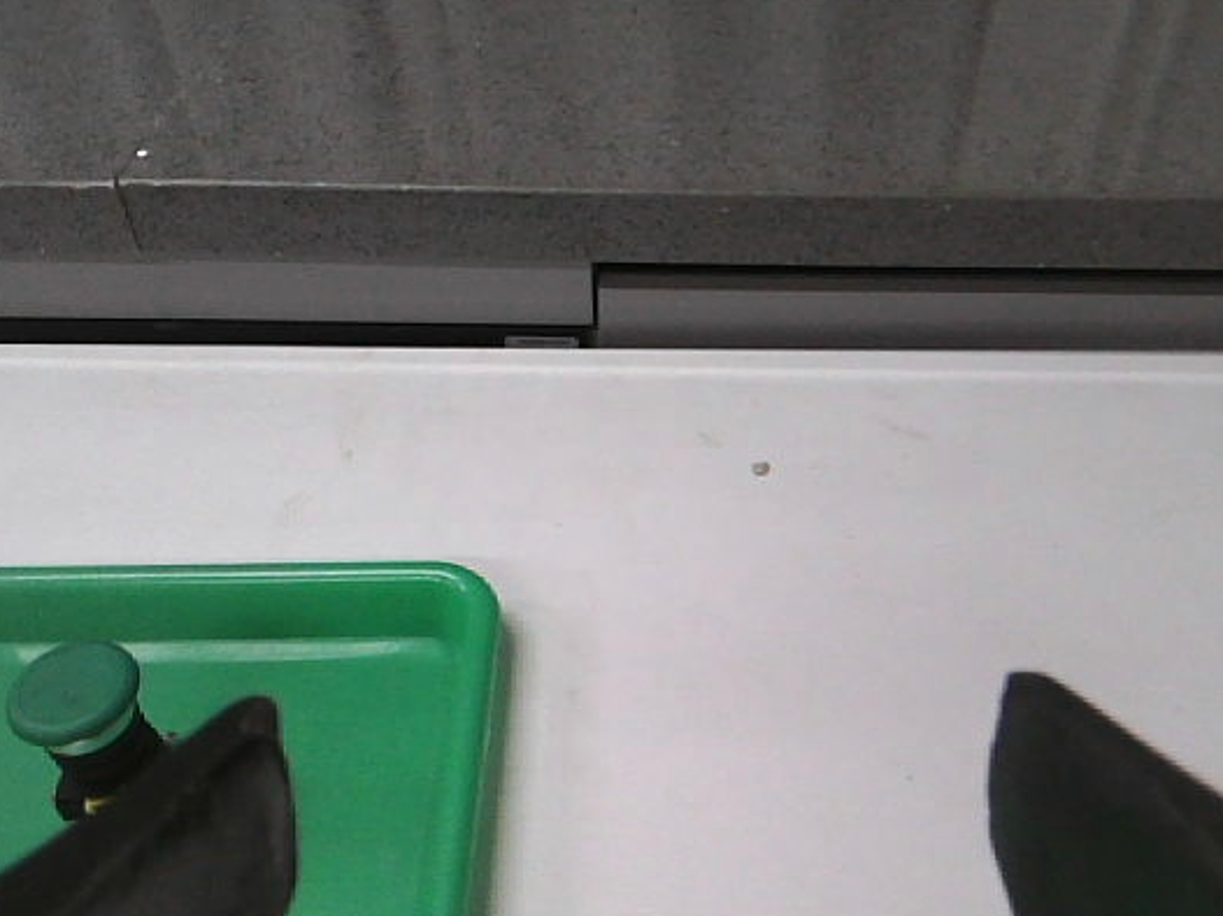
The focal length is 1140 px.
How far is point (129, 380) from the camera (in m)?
0.584
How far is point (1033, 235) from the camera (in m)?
0.550
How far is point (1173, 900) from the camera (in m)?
0.080
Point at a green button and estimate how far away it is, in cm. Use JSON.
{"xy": [70, 700], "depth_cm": 35.0}
